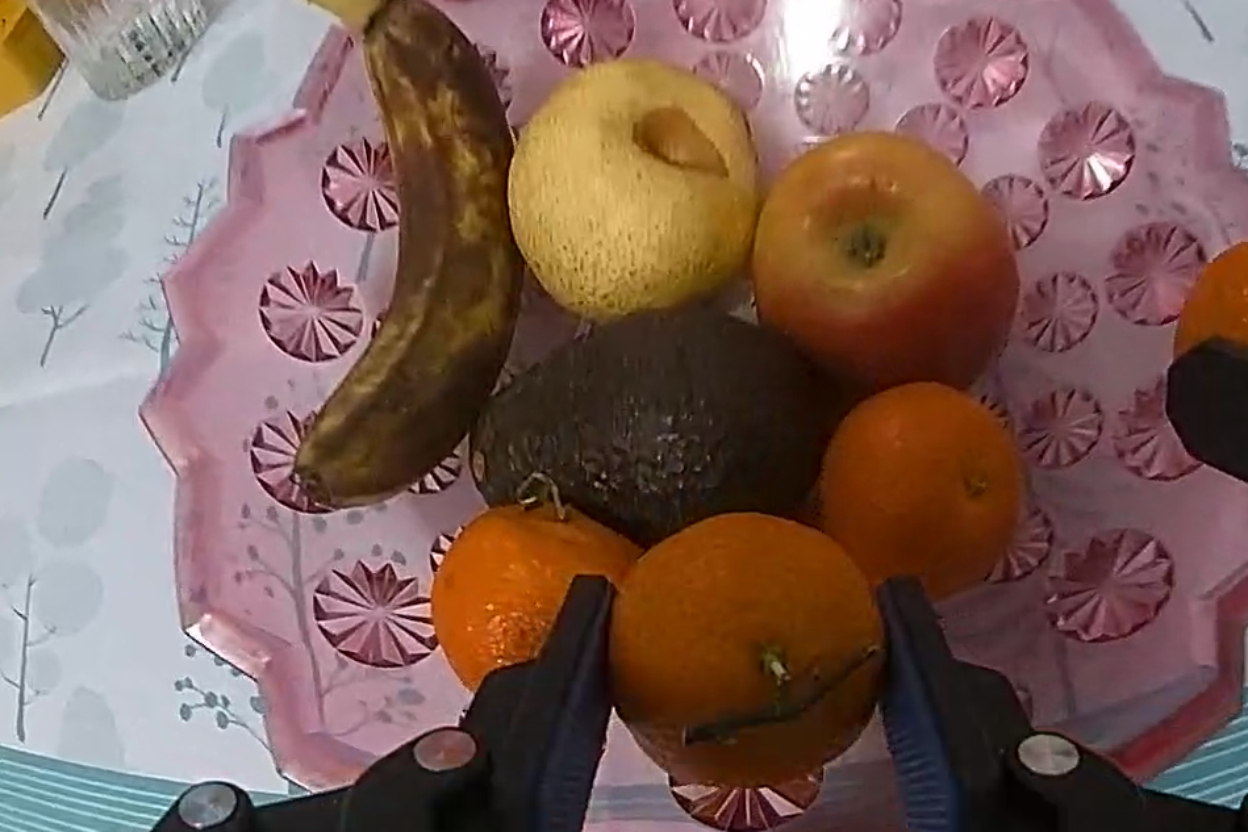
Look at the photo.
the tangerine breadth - 0.036 metres
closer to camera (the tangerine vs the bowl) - the tangerine
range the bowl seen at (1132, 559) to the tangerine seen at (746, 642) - 0.102 metres
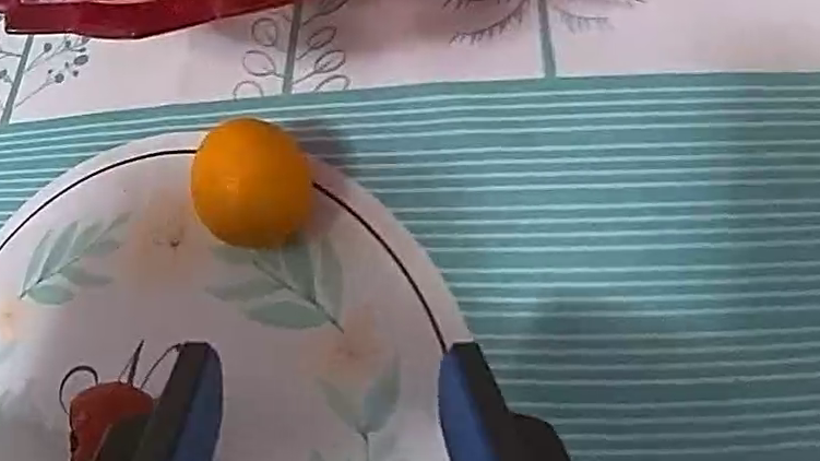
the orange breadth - 0.033 metres
